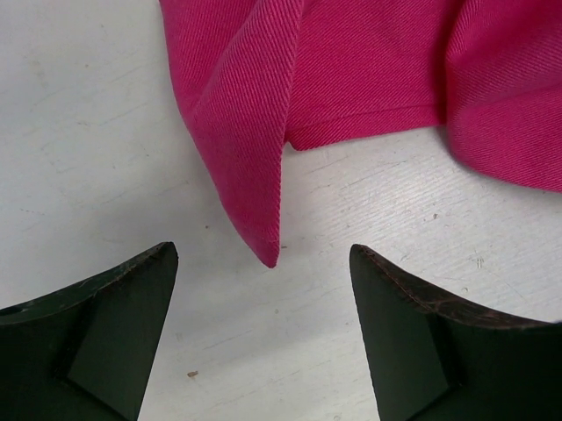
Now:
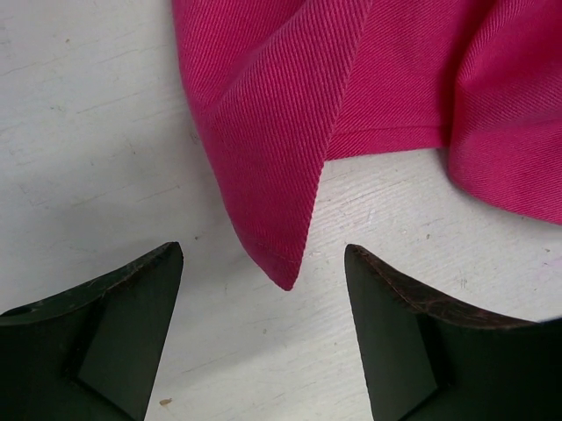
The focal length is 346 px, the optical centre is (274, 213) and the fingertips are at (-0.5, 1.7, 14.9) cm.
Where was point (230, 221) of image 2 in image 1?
[223, 208]
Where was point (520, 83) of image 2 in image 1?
[507, 52]
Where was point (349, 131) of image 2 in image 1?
[332, 118]
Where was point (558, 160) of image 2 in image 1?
out of view
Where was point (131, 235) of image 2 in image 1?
[150, 227]
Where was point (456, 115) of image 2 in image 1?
[448, 91]
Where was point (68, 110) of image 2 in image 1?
[92, 124]
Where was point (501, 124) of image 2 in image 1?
[492, 95]
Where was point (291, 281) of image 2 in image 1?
[272, 259]
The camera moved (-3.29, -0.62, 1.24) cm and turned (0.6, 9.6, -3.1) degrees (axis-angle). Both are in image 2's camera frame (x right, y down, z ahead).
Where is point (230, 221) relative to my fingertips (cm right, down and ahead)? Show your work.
In image 1: (223, 208)
Lens distortion: small
Without the rotation = (223, 208) rotated by (-0.6, -9.6, 3.1) degrees = (162, 207)
Parallax in x = 162 − 230 = -68 px
Pixels from centre = 162 − 274 = -112 px
Depth = (focal length × move right − pixels from centre × move ahead) / parallax = (346 × (-3.29) − (-112) × 1.24) / (-68) = (-1138.34 − (-138.88)) / (-68) = -999.46 / (-68) = 14.7 cm
Right of the camera = (x − centre x) × depth / focal length = (230 − 274) × 14.7 / 346 = -1.9 cm
Down from the camera = (y − centre y) × depth / focal length = (221 − 213) × 14.7 / 346 = 0.3 cm
Offset = (right, down, depth) − fingertips = (-1.9, 0.3, 14.7) − (-0.5, 1.7, 14.9) = (-1.4, -1.4, -0.2) cm
Would closing now pinch that exact spot? maybe
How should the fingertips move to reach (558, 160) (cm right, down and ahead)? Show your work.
In image 1: out of view, so can't triangulate
Estimated depth ≈ 19.5 cm
Right of the camera ≈ 16.3 cm
Down from the camera ≈ -3.1 cm
Offset = (right, down, depth) − fingertips = (16.3, -3.1, 19.5) − (-0.5, 1.7, 14.9) = (16.8, -4.8, 4.6) cm
Would closing now pinch that exact spot? no
